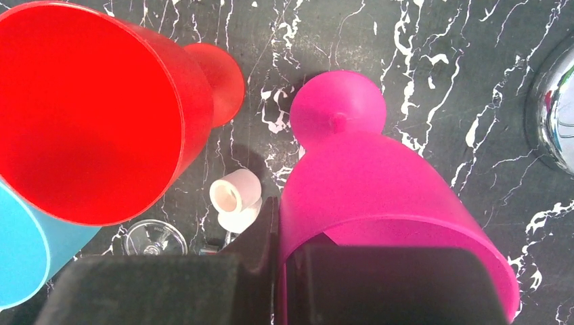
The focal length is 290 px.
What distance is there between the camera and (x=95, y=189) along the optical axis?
139 mm

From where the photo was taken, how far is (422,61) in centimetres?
25.2

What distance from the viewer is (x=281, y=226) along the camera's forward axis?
102 millimetres

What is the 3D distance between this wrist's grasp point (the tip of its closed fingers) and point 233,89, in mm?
138

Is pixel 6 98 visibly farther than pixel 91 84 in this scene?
No

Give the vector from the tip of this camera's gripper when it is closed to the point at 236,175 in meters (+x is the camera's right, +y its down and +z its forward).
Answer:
(-0.041, -0.010, 0.100)

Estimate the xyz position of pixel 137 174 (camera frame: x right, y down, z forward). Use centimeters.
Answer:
(-7.7, 0.5, 14.9)

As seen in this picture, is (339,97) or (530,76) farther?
(530,76)

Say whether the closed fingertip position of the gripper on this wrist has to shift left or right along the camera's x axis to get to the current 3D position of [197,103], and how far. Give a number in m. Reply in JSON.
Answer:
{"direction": "left", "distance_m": 0.036}

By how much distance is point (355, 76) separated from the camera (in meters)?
0.21

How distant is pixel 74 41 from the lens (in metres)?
0.12

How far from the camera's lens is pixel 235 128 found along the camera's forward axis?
27.6 centimetres

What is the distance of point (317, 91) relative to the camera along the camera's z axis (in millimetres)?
219

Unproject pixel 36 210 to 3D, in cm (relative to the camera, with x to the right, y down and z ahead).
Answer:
(-10.7, 1.9, 12.4)

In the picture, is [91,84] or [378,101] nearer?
[91,84]

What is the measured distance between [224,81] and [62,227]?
0.495 feet

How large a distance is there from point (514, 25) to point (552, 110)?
0.08 m

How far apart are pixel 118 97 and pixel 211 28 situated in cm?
12.1

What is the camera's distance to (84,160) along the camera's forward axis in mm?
145

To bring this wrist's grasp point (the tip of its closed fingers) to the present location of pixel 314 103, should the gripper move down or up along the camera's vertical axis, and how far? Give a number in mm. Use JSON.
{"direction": "up", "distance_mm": 66}

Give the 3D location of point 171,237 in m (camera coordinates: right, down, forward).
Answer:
(-0.126, 0.078, 0.317)

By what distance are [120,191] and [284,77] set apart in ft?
0.56

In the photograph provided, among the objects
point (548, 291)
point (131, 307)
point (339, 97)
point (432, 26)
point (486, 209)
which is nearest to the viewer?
point (131, 307)

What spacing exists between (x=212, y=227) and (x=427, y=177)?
10.07 inches

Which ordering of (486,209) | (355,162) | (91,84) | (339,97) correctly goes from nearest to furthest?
1. (355,162)
2. (91,84)
3. (339,97)
4. (486,209)

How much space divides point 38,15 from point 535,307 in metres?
0.49

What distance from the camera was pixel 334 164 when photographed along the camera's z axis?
10.8 cm
